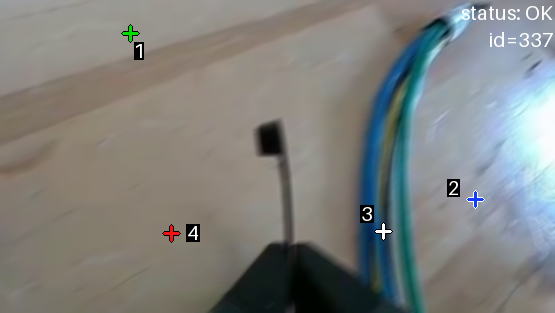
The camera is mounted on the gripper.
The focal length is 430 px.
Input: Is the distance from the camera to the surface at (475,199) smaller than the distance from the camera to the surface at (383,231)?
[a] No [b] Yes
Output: a
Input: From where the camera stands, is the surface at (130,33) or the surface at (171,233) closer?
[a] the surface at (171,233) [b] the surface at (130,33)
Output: a
